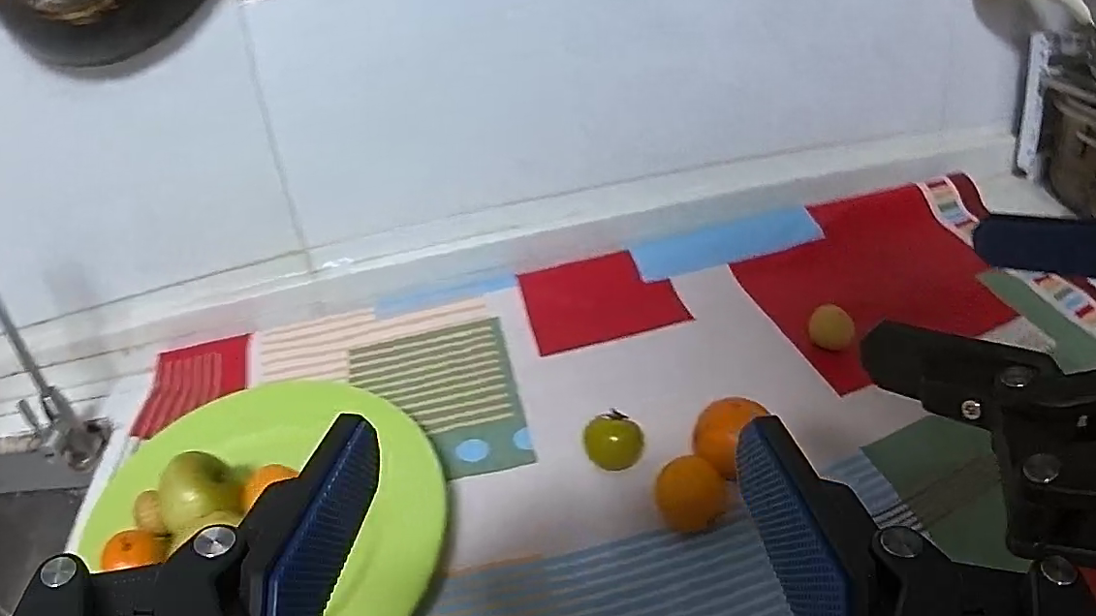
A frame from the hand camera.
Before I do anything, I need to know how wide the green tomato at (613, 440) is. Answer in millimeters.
about 30 mm
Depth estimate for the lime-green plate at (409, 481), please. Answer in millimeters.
about 276 mm
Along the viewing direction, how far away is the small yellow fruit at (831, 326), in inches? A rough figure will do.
about 13 in
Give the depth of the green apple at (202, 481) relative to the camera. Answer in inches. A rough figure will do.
about 10 in
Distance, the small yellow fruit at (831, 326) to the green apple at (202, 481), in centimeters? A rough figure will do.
about 36 cm
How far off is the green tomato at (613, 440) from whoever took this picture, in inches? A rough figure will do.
about 11 in
